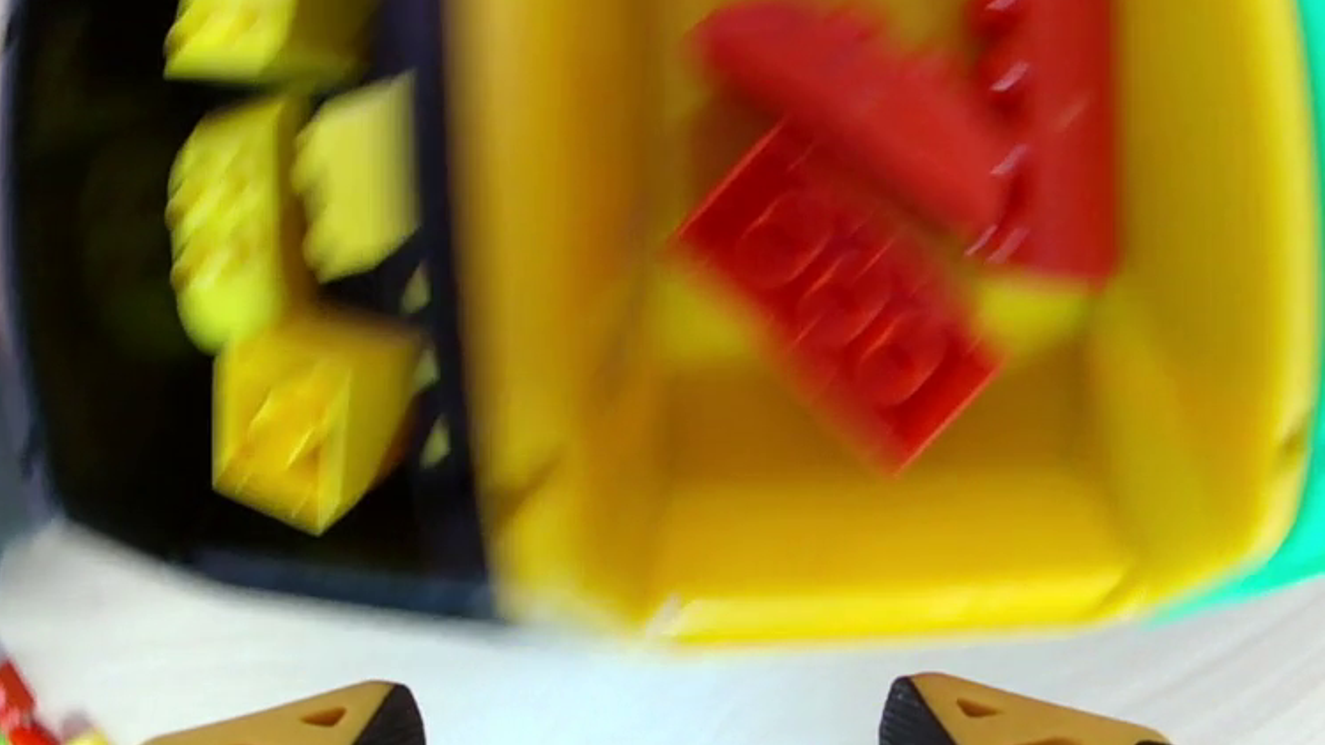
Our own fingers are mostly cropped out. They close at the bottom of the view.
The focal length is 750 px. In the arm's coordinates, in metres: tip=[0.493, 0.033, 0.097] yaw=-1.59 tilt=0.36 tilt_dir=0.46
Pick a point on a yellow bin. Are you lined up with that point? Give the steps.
Yellow bin: pixel (901, 576)
Spot straight below the gripper: (693, 576)
Offset right in the picture ≈ 0.040 m
Offset up in the picture ≈ 0.001 m
Picture right, in the arm's axes = (cos(yaw), sin(yaw)) = (cos(-1.59), sin(-1.59)) = (-0.019, -1.000)
Picture up, in the arm's axes = (-sin(yaw), cos(yaw)) = (1.000, -0.019)
Move = offset right × picture right + offset up × picture up = 0.040 × (-0.019, -1.000) + 0.001 × (1.000, -0.019) = (0.000, -0.040) m
Target = tip + move = (0.493, 0.033) + (0.000, -0.040) = (0.493, -0.007) m
Length of the move = √(0.000² + (-0.040)²) = 0.040 m
Lined up (within 0.02 m)? 0.040 ≥ 0.02, so no
